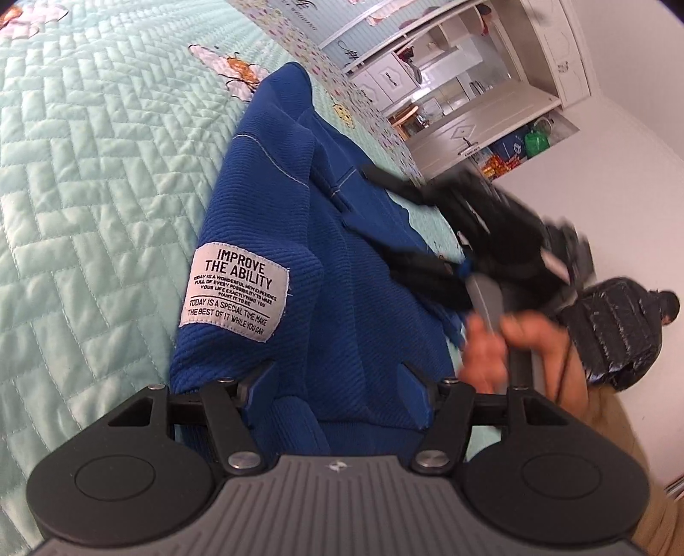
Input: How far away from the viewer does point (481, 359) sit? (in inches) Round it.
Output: 9
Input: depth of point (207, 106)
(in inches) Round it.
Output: 9
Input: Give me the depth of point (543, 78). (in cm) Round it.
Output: 195
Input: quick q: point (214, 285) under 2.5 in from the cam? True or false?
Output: false
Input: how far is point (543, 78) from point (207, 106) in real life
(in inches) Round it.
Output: 125
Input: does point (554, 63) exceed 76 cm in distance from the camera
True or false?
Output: true
